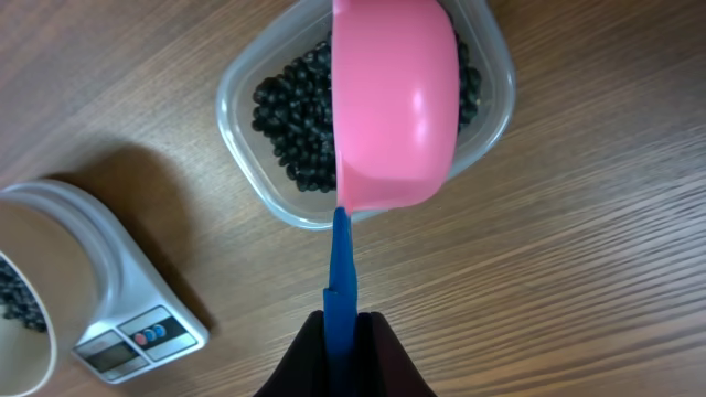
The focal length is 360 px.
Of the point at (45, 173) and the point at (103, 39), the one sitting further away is the point at (45, 173).
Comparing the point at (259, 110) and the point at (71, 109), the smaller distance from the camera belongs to the point at (259, 110).
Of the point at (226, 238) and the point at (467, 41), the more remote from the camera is the point at (226, 238).
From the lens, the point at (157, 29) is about 274 millimetres away.
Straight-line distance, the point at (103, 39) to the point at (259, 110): 165 millimetres.
